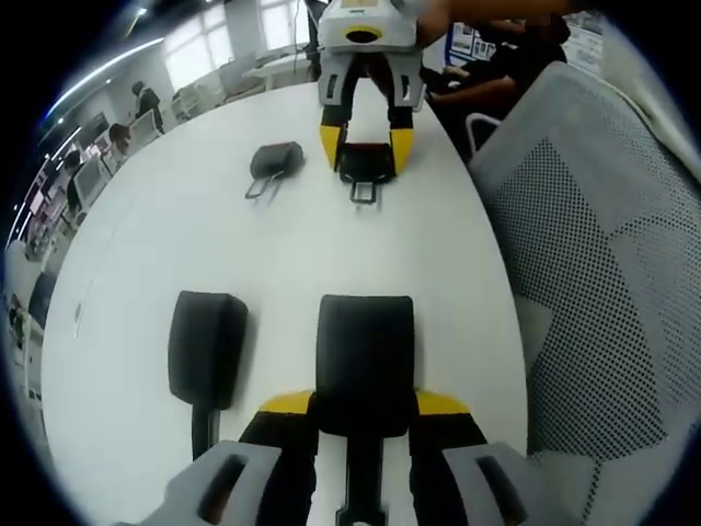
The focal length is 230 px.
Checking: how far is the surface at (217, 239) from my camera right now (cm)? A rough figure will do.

18 cm

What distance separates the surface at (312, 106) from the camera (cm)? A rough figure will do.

33 cm

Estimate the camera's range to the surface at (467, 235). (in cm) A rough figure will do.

17 cm

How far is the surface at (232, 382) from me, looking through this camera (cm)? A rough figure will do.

12 cm

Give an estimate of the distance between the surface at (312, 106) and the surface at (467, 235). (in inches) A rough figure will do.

14 in

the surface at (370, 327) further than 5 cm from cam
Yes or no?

yes

